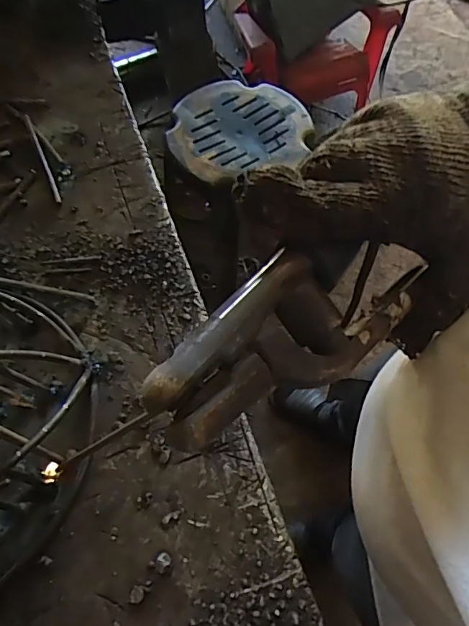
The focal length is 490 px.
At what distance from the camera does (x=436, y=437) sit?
0.24m

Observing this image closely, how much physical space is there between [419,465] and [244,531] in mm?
116

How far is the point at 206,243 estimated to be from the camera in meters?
1.43

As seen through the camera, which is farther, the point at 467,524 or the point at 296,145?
the point at 296,145

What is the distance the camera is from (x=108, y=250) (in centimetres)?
39.4

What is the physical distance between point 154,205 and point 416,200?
0.24 m

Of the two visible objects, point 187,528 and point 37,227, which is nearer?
point 187,528

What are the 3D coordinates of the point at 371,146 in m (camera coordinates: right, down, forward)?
(0.069, -0.083, 0.244)

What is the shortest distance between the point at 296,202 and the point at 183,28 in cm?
143.9

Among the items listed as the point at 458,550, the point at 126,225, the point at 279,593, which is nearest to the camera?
the point at 458,550

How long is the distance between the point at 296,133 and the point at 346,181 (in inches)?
34.29

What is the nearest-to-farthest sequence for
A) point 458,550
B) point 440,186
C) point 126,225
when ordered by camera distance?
point 458,550 < point 440,186 < point 126,225

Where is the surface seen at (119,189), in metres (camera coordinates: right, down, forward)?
(-0.100, -0.107, 0.421)

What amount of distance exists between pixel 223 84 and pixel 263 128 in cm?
15.4

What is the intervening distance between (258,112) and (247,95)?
0.05 m

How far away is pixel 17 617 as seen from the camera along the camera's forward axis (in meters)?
0.28

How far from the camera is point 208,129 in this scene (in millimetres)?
1062

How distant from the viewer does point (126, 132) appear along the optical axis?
0.45 meters

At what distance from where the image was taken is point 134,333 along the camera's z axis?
14.18 inches

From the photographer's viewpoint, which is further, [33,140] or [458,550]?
[33,140]

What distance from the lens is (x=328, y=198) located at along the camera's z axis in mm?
236

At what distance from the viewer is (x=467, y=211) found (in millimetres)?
236

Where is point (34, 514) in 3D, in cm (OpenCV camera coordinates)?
(-12.5, 12.7, 30.6)
